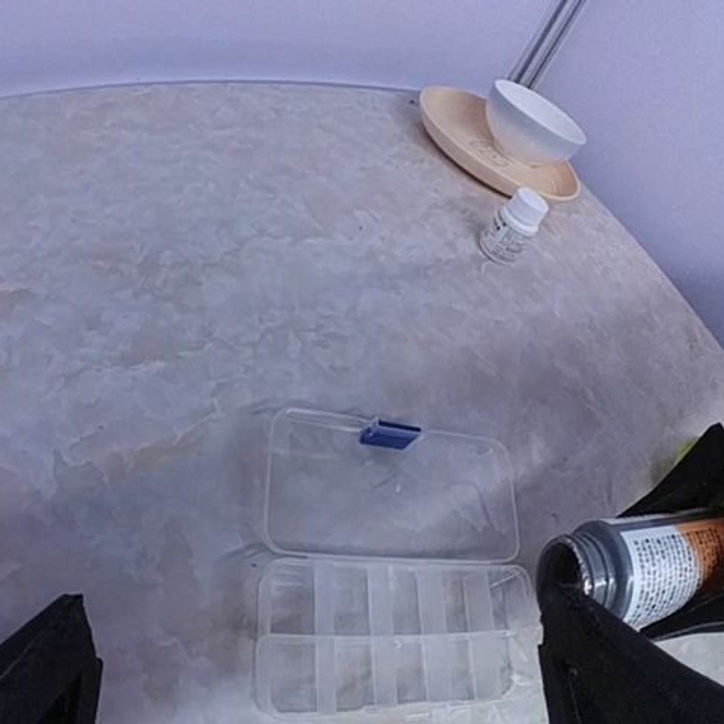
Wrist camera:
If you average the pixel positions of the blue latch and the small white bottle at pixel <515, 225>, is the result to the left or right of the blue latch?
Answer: Right.
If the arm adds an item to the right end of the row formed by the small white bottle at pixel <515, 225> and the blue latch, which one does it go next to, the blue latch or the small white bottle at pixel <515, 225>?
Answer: The small white bottle.
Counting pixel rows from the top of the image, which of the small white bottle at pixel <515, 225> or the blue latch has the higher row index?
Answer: The blue latch.
